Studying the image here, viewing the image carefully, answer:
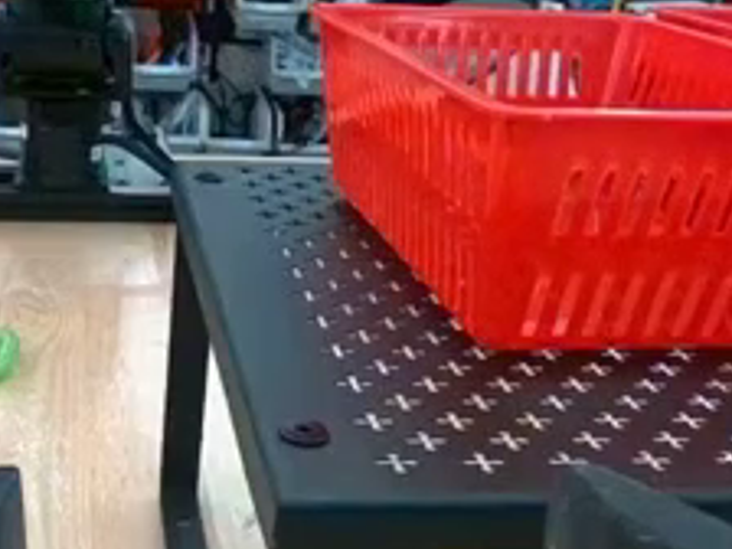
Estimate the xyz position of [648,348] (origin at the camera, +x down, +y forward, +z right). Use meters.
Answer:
(0.017, 0.252, 0.062)

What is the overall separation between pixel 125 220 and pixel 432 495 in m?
0.579

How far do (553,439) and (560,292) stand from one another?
0.129 ft

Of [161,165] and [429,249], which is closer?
[429,249]

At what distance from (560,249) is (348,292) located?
60 mm

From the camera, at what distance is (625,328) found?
9.66 inches

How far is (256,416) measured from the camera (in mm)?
201

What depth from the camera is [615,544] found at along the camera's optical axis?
9.5 centimetres

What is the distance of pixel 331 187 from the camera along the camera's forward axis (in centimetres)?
35.4

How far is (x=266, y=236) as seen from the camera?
0.994 ft

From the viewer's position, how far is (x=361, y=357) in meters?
0.233

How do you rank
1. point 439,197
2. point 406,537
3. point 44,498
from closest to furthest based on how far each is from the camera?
point 406,537
point 439,197
point 44,498

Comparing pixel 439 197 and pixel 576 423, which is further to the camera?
pixel 439 197

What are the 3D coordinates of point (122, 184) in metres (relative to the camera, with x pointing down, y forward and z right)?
(-0.065, 0.747, -0.175)

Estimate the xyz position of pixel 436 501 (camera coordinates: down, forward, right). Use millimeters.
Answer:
(38, 182, 11)

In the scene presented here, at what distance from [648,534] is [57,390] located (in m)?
0.429

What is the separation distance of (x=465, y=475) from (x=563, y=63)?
206 millimetres

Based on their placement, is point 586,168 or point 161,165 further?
point 161,165

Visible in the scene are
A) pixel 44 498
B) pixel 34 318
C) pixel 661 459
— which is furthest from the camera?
pixel 34 318

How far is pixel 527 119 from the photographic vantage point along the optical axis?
0.684ft

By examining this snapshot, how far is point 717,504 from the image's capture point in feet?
0.641

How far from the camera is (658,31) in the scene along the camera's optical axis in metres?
0.353

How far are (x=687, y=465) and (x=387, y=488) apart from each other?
58mm
